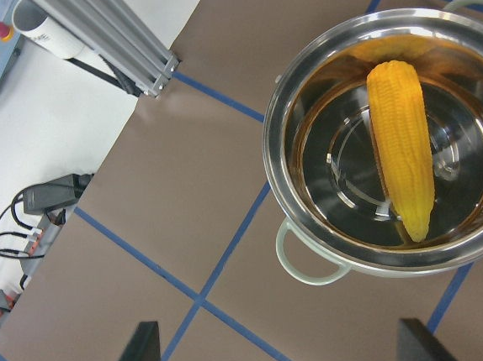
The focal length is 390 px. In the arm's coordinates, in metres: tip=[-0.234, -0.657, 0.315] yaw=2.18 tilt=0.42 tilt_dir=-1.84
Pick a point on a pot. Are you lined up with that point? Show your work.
Pot: pixel (318, 150)
Going straight down, the gripper lands at: (329, 292)
Gap right in the picture ≈ 0.001 m
Gap up in the picture ≈ 0.155 m
Picture right, in the arm's axes = (cos(yaw), sin(yaw)) = (cos(2.18), sin(2.18)) = (-0.572, 0.820)
Picture up, in the arm's axes = (-sin(yaw), cos(yaw)) = (-0.820, -0.572)
Move = gap right × picture right + gap up × picture up = 0.001 × (-0.572, 0.820) + 0.155 × (-0.820, -0.572) = (-0.128, -0.088) m
New position = tip + move = (-0.234, -0.657) + (-0.128, -0.088) = (-0.362, -0.745) m
Length of the move = √((-0.128)² + (-0.088)²) = 0.155 m
Lined up (within 0.02 m)? 0.155 ≥ 0.02, so no
